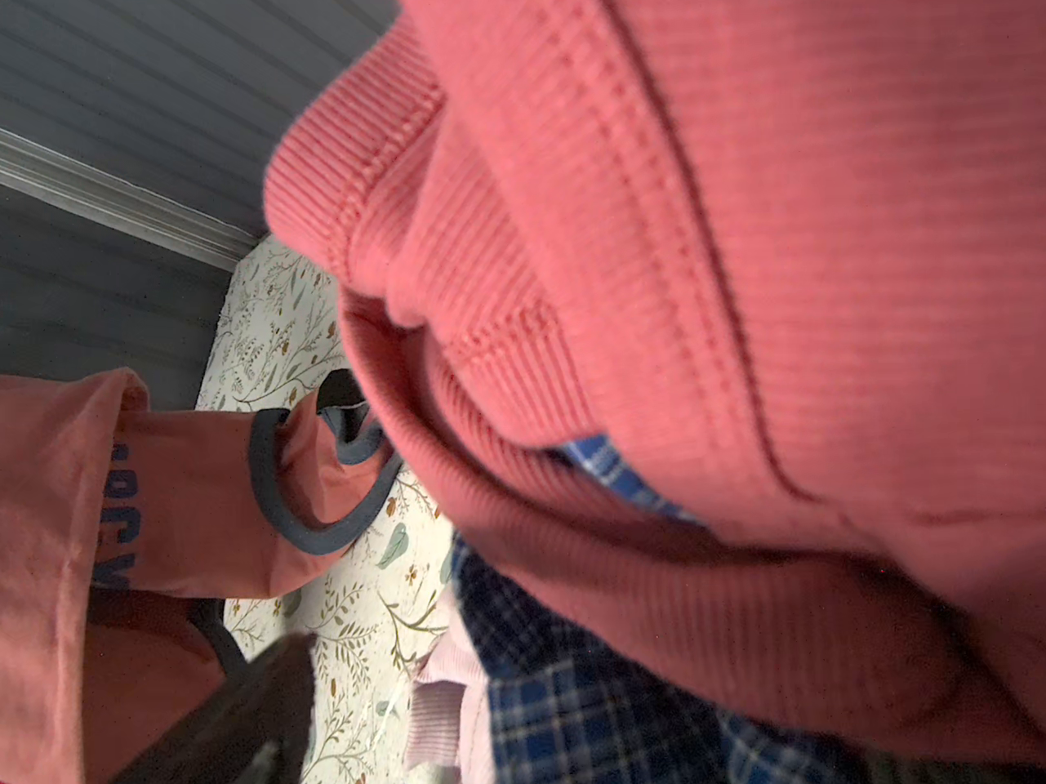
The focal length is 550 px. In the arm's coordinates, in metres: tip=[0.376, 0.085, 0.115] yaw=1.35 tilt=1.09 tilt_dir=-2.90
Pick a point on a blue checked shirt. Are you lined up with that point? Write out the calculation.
Blue checked shirt: pixel (597, 723)
Going straight down, the gripper lands at: (626, 665)
Offset right in the picture ≈ -0.004 m
Offset up in the picture ≈ -0.008 m
Picture right, in the arm's axes = (cos(yaw), sin(yaw)) = (cos(1.35), sin(1.35)) = (0.219, 0.976)
Picture up, in the arm's axes = (-sin(yaw), cos(yaw)) = (-0.976, 0.219)
Move = offset right × picture right + offset up × picture up = -0.004 × (0.219, 0.976) + (-0.008) × (-0.976, 0.219) = (0.007, -0.006) m
Goal = tip + move = (0.376, 0.085) + (0.007, -0.006) = (0.383, 0.079) m
Distance to move = √(0.007² + (-0.006)²) = 0.009 m
Lined up (within 0.02 m)? 0.009 < 0.02, so yes
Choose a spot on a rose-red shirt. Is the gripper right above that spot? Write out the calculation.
Rose-red shirt: pixel (937, 214)
Going straight down, the gripper lands at: (626, 665)
Offset right in the picture ≈ 0.069 m
Offset up in the picture ≈ 0.031 m
Picture right, in the arm's axes = (cos(yaw), sin(yaw)) = (cos(1.35), sin(1.35)) = (0.219, 0.976)
Picture up, in the arm's axes = (-sin(yaw), cos(yaw)) = (-0.976, 0.219)
Move = offset right × picture right + offset up × picture up = 0.069 × (0.219, 0.976) + 0.031 × (-0.976, 0.219) = (-0.015, 0.074) m
Goal = tip + move = (0.376, 0.085) + (-0.015, 0.074) = (0.361, 0.159) m
Distance to move = √((-0.015)² + 0.074²) = 0.076 m
Lined up (within 0.02 m)? 0.076 ≥ 0.02, so no
